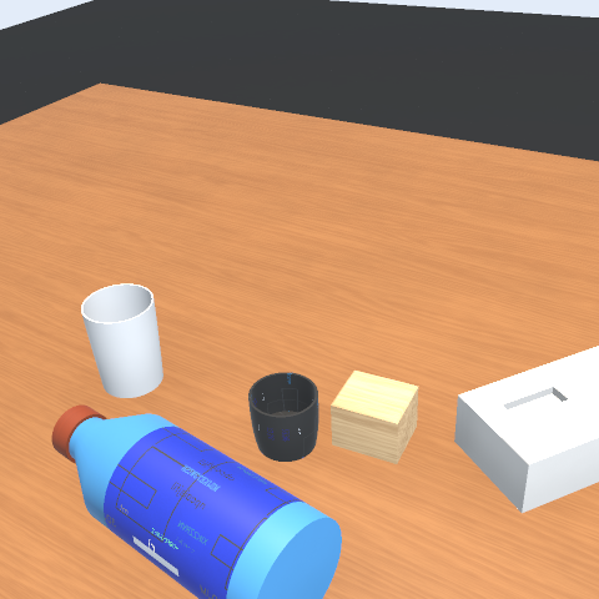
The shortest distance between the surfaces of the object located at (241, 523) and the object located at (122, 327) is 5.1 cm.
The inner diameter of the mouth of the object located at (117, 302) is 4.4 cm.
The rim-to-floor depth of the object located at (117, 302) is 5.3 cm.
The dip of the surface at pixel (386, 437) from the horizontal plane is 90°.
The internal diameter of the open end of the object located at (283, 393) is 3.7 cm.
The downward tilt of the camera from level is 33°.
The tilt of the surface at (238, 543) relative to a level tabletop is 31°.
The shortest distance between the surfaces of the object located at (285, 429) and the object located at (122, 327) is 8.1 cm.
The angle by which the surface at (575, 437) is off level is 1°.
